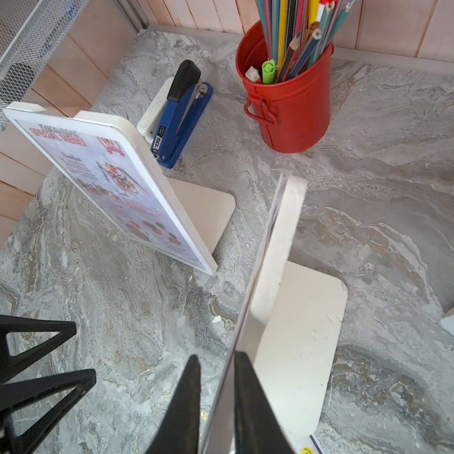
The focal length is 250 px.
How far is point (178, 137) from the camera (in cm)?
41.0
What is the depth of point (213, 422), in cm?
8.5
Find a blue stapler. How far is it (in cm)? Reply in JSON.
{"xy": [170, 118], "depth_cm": 39.3}
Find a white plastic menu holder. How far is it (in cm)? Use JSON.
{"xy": [172, 215], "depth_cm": 22.9}
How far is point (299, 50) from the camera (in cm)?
23.0
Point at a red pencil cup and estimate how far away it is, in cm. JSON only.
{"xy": [291, 104], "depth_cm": 26.7}
